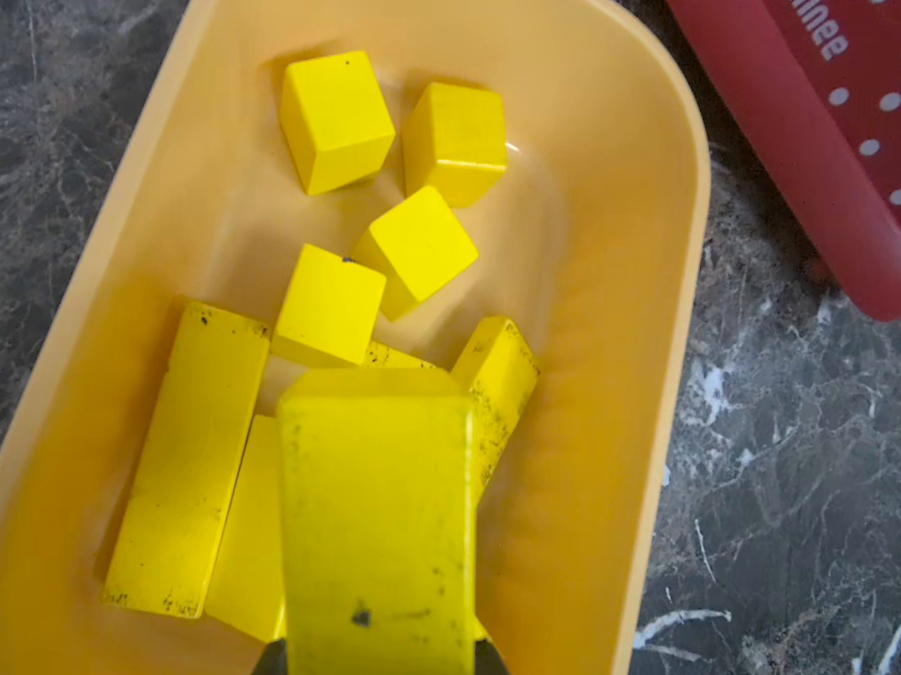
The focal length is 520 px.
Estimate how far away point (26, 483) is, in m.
0.111
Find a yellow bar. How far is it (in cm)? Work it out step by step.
Pixel: (161, 565)
Edge pixels: (143, 450), (236, 474)
Size in the image = √((236 - 143)² + (474 - 450)²) = 96 px
Real size ≈ 2.9 cm
Distance = focal length · real size / size in the image = 520 · 2.9 / 96 = 15.7 cm
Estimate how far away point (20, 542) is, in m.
0.116
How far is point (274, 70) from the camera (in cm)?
18.9
